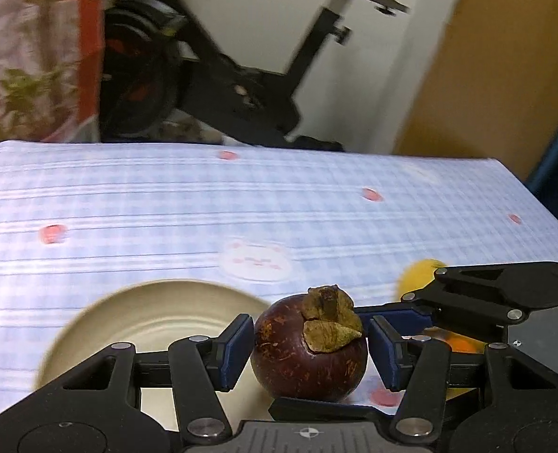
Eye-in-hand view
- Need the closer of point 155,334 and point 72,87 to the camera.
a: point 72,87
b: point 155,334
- b
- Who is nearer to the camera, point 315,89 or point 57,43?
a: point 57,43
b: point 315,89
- a
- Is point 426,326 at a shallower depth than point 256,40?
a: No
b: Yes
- b
